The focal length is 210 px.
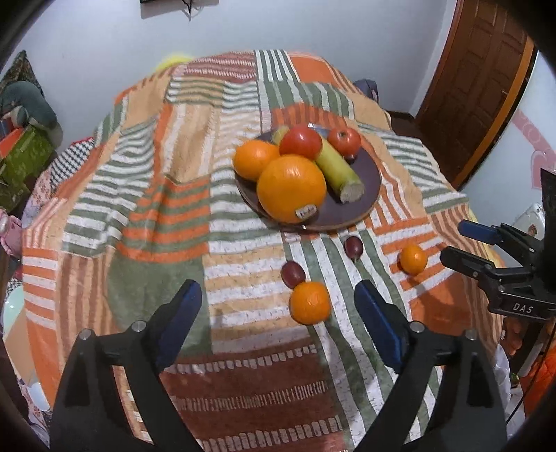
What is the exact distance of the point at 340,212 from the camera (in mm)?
238

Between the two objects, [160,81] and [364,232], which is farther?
[160,81]

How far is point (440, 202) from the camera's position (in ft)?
0.87

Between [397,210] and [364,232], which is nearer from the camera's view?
[364,232]

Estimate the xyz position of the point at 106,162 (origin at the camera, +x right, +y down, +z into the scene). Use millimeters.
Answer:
(-290, -104, 262)

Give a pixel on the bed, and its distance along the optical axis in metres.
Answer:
[146,195], 0.236 metres

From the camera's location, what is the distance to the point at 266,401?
123 millimetres

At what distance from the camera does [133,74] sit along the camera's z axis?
2.494ft

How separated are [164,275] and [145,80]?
46.5 centimetres

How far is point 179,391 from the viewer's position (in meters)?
0.12

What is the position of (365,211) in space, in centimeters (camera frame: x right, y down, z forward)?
(9.9, -1.5, 23.1)

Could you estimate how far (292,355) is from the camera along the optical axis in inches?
5.86

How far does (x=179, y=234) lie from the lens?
0.724 feet

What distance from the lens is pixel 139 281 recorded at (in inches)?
6.75

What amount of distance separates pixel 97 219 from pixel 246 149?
21.2 centimetres

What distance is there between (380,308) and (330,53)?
1.55 meters

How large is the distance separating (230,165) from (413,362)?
0.884ft

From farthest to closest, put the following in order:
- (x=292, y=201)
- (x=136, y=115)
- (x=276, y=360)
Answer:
(x=136, y=115), (x=292, y=201), (x=276, y=360)
